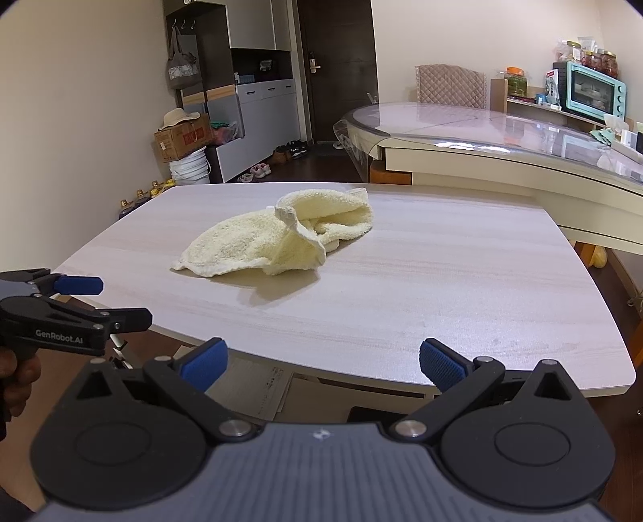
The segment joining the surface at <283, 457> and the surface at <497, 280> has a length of 0.290 meters.
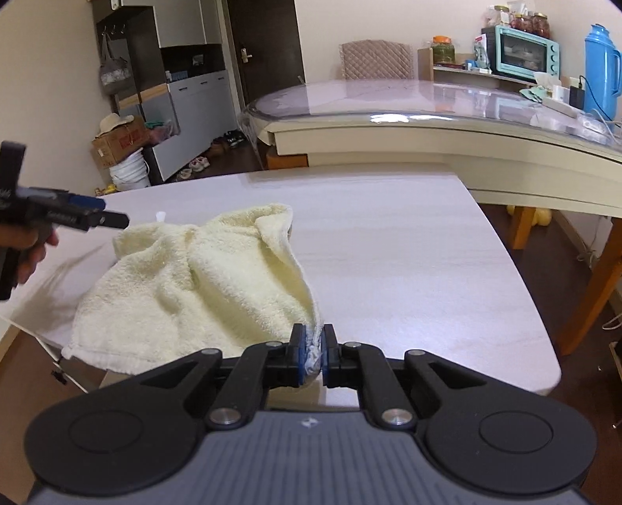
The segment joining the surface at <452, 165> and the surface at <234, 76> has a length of 3.417 meters.
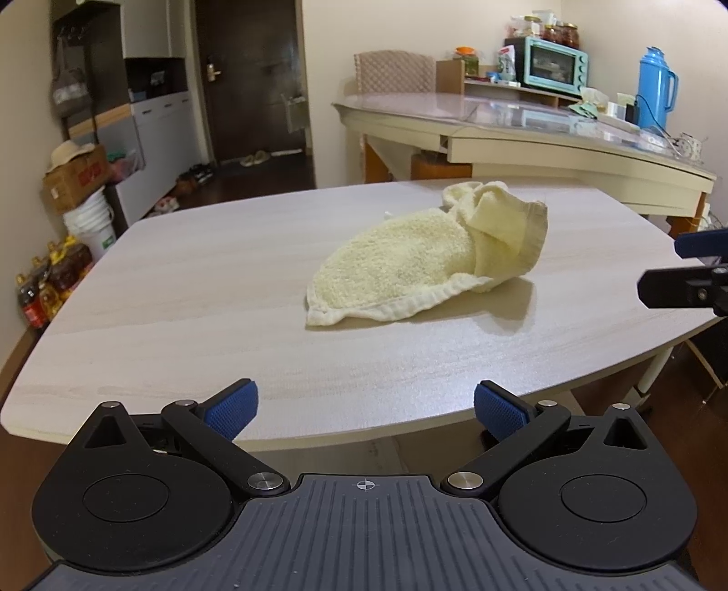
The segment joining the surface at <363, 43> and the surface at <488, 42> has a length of 0.741 meters.
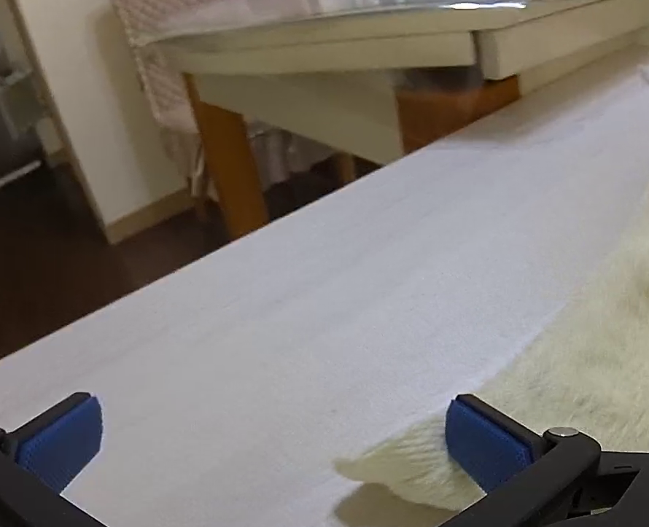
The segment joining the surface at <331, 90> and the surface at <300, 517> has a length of 0.461 meters.
